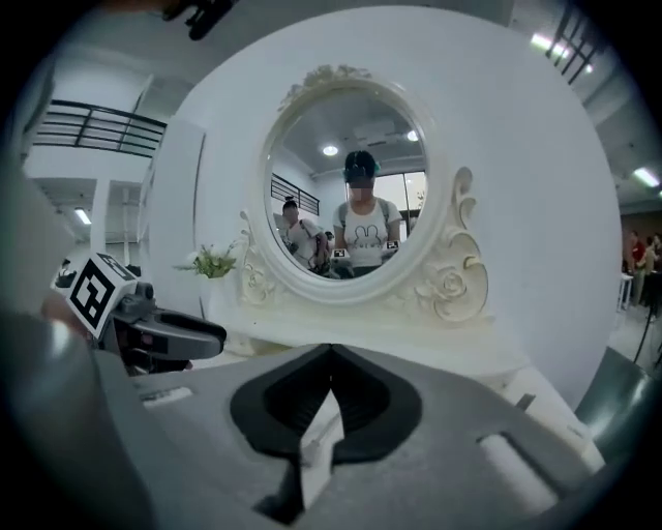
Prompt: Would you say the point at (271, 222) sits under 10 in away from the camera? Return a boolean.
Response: False

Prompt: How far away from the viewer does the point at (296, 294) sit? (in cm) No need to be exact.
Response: 41 cm.

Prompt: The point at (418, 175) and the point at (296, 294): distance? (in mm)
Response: 412 mm.

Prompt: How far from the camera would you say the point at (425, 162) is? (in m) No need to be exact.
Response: 0.27 m.

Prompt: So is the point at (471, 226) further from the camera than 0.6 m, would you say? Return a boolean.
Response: False

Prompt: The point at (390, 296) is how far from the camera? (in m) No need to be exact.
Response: 0.31 m.

